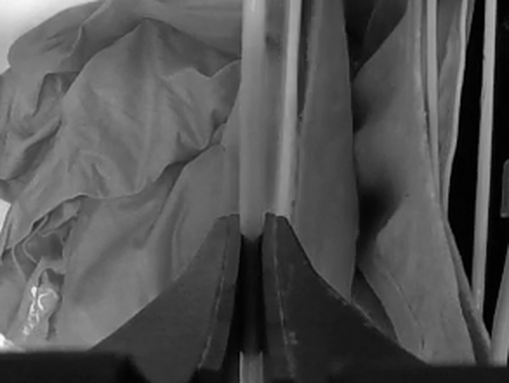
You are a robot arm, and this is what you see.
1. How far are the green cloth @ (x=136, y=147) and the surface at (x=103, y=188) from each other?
~37 mm
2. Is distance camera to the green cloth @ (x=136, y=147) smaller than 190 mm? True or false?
false
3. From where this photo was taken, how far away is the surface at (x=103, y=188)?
~479 mm
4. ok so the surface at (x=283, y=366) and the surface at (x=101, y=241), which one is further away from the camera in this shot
the surface at (x=101, y=241)
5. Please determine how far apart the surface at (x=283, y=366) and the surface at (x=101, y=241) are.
~419 mm
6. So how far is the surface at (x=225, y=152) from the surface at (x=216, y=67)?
~66 mm
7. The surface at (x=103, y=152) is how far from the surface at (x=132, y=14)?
~112 mm
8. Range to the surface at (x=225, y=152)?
~467 mm
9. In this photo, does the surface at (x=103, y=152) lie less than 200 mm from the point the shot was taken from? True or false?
false
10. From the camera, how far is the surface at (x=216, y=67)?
~487 mm
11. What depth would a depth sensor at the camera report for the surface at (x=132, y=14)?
~508 mm
